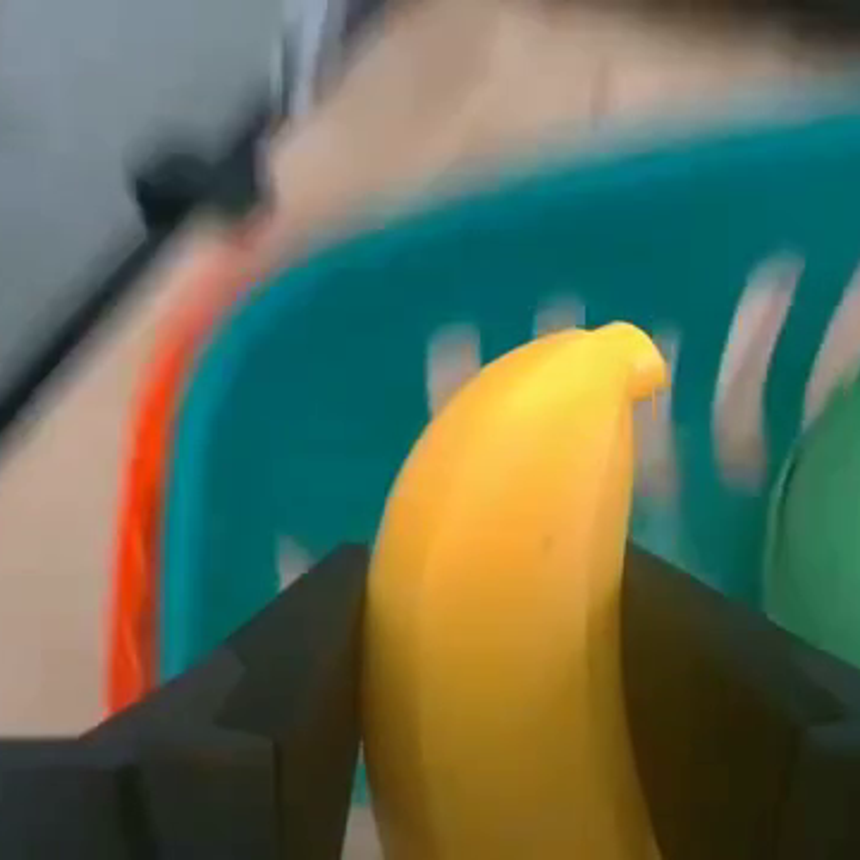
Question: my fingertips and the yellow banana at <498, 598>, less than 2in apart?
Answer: Yes.

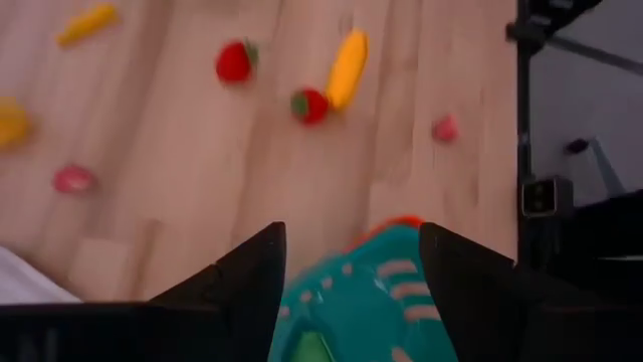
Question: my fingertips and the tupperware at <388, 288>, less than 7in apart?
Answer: No.

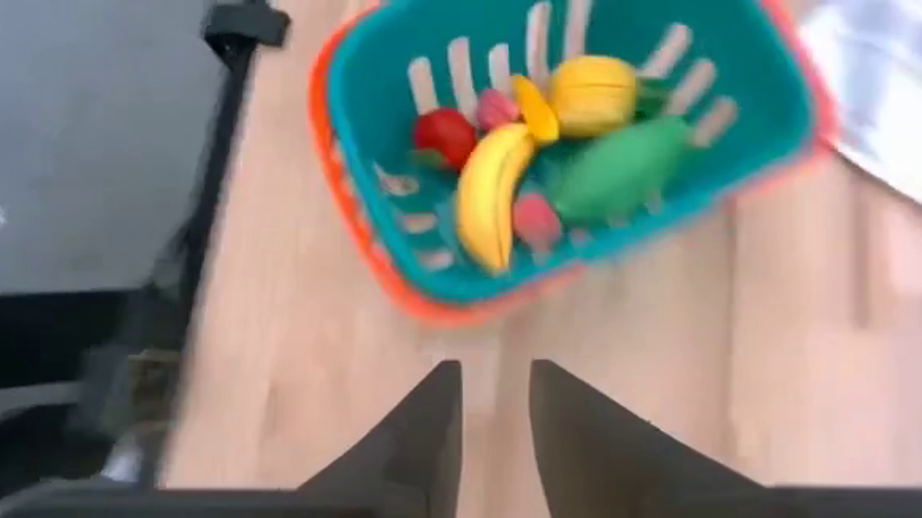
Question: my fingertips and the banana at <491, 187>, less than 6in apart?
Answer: No.

